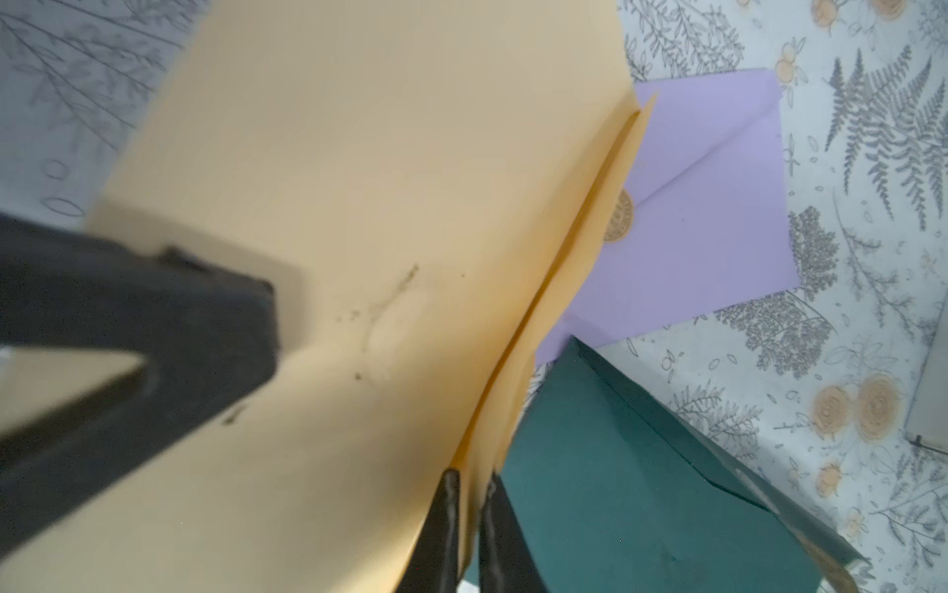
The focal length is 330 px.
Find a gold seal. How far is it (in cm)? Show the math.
Location: (620, 223)
Opposite edges: (613, 242), (630, 196)
Size in pixels = √((630 − 613)² + (242 − 196)²) = 49 px
Physical size ≈ 2.2 cm
Depth = focal length × physical size / size in pixels = 330 × 2.2 / 49 = 14.8 cm
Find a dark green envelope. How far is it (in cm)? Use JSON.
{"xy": [640, 507], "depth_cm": 16.4}
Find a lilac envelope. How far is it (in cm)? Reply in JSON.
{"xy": [702, 256], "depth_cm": 16.9}
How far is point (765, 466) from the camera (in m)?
0.186
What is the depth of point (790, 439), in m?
0.189
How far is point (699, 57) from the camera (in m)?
0.166
